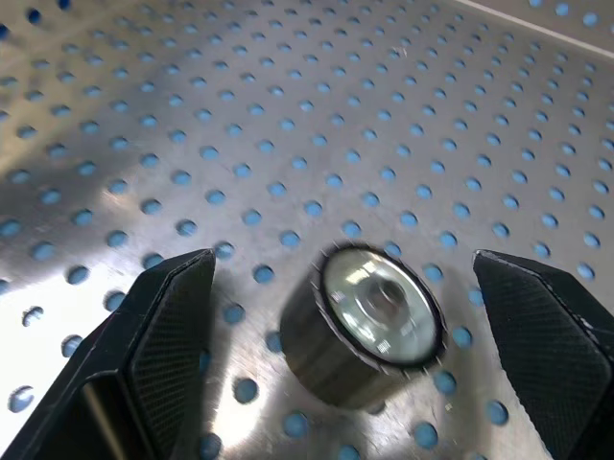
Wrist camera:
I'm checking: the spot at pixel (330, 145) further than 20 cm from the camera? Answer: No
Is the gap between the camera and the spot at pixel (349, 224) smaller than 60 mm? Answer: No
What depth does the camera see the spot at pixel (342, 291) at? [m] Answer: Roughly 0.08 m.
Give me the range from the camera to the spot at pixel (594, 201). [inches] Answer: Estimated at 6 in.
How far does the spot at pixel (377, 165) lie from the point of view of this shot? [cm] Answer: About 14 cm.
